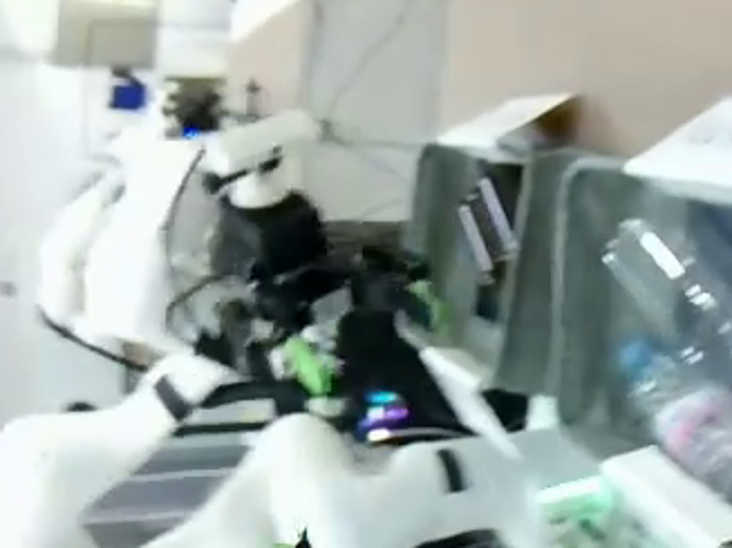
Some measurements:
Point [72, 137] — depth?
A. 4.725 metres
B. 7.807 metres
A
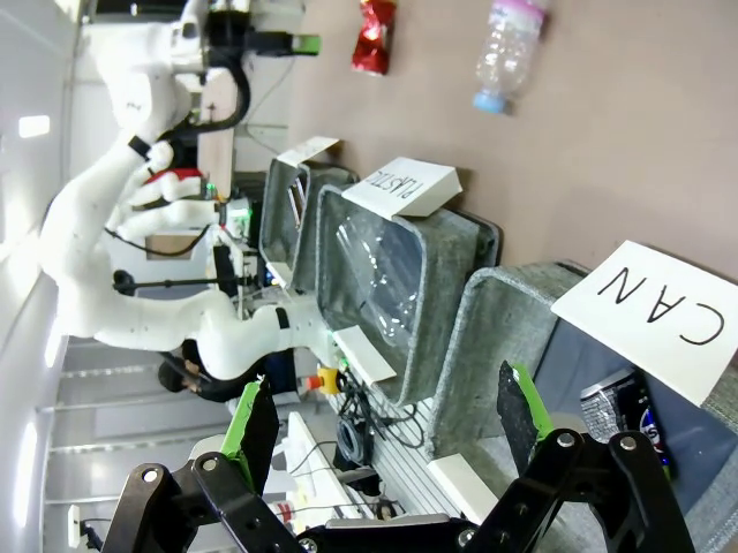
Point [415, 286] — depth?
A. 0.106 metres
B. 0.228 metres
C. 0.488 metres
C
